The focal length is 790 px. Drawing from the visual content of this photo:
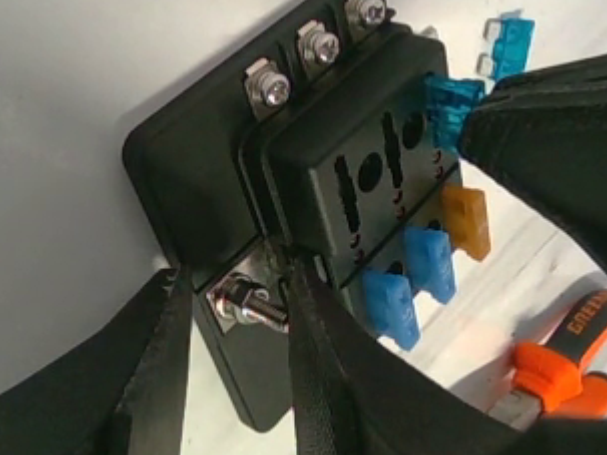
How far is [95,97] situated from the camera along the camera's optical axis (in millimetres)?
125

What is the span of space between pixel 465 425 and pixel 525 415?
8.17 inches

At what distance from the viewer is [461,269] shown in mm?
244

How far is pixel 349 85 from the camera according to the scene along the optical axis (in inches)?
6.00

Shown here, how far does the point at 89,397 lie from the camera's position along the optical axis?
8.4 cm

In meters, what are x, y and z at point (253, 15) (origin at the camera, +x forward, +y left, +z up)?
(0.145, 0.009, 0.040)

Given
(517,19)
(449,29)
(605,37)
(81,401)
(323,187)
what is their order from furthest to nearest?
(605,37) > (517,19) > (449,29) > (323,187) > (81,401)

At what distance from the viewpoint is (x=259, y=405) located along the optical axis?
0.587 ft

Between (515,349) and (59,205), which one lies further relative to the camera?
(515,349)

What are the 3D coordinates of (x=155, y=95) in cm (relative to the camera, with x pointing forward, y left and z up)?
(13.4, 2.6, 2.3)

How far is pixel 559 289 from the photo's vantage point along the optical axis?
31.3 centimetres

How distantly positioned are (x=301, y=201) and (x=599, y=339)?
198mm

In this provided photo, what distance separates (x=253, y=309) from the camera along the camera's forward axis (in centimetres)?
15.8

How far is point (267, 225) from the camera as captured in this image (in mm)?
156

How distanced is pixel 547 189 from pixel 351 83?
41 mm

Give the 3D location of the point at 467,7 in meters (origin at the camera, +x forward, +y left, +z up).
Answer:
(0.200, -0.041, 0.056)

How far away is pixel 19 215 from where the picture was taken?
0.121 m

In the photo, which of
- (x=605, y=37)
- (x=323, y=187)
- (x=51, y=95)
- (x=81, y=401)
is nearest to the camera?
(x=81, y=401)

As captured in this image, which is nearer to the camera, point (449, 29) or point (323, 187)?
point (323, 187)

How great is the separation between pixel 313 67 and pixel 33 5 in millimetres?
58

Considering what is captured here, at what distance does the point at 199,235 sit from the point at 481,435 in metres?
0.083

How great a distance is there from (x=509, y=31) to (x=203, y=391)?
0.414 ft

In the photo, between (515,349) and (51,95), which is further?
(515,349)
